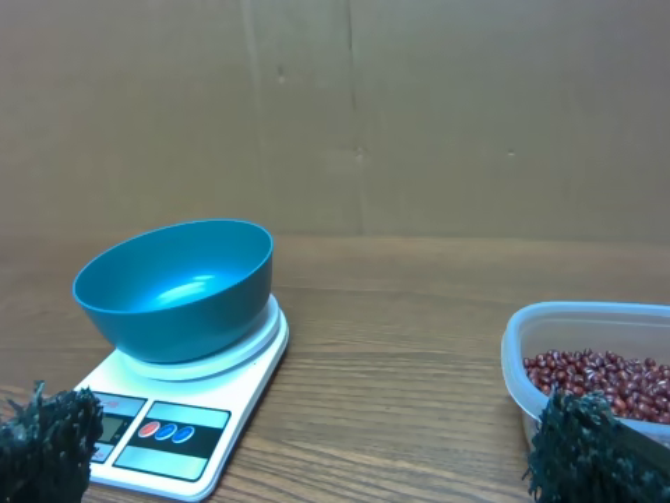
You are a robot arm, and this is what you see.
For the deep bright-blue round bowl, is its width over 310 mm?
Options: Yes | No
No
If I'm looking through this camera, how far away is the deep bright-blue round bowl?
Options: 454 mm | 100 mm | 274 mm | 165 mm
454 mm
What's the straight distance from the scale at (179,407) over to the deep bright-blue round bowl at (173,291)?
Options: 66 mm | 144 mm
144 mm
